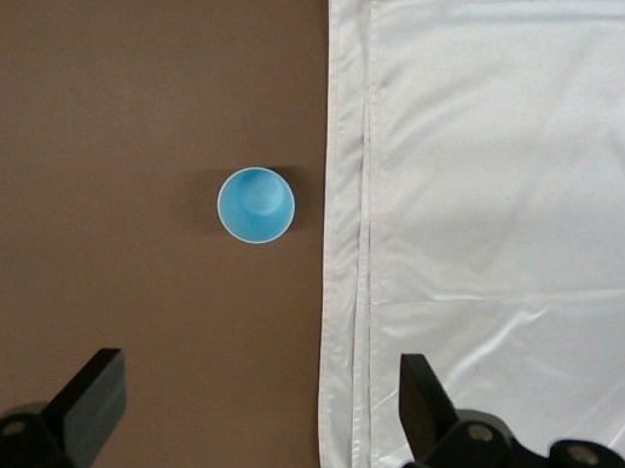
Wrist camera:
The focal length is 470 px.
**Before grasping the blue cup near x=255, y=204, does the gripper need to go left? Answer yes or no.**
Yes.

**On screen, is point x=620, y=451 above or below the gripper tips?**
Point x=620, y=451 appears below the gripper tips in the image.

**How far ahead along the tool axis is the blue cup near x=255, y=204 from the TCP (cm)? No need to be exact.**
38 cm ahead.

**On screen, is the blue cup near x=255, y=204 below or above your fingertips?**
The blue cup near x=255, y=204 appears above the fingertips in the photo.

